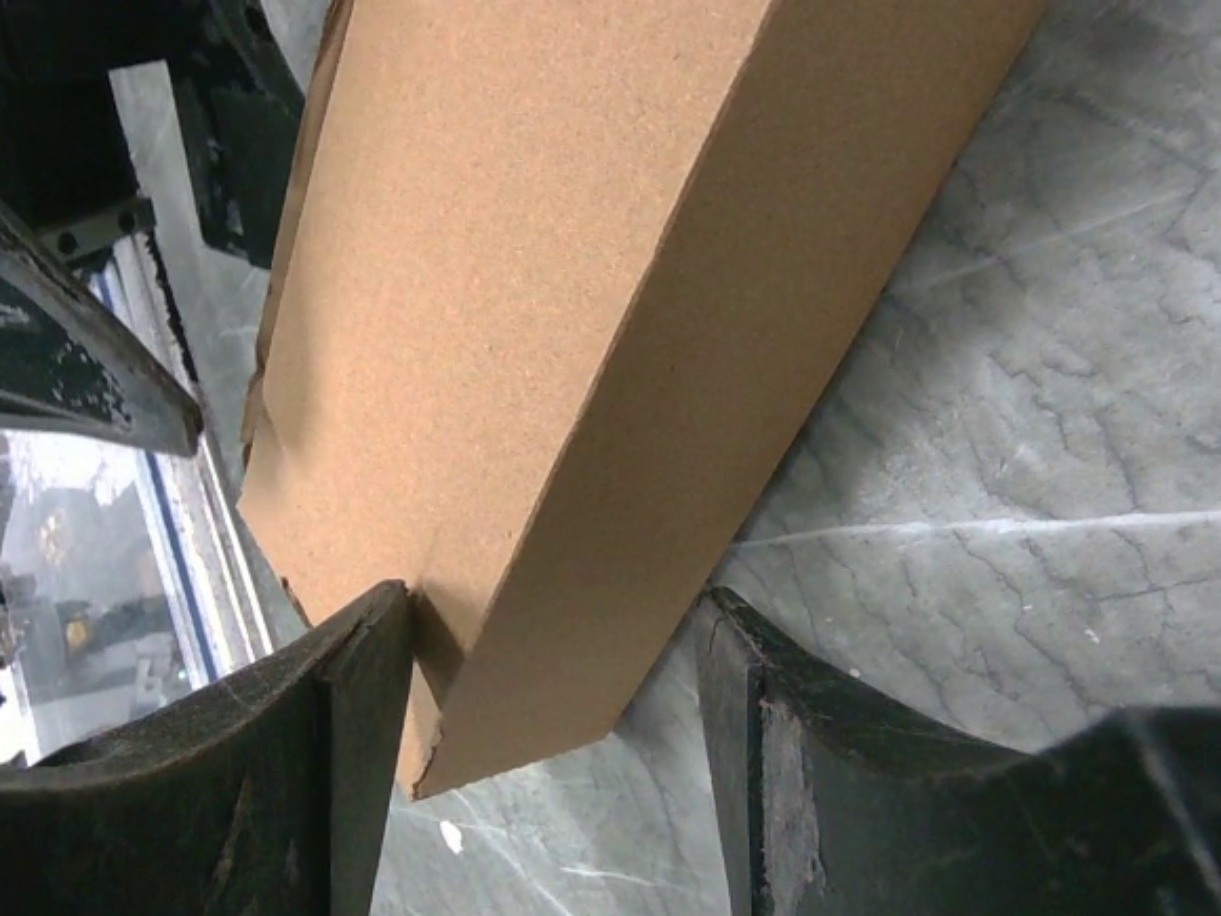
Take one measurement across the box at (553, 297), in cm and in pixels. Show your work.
Physical span ~ 10.7 cm
Opposite edges: (301, 152), (794, 435)
Span in the image = sqrt((794 - 301)**2 + (435 - 152)**2) = 568 px
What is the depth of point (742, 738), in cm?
10.5
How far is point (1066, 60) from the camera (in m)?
0.11
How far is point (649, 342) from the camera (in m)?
0.11
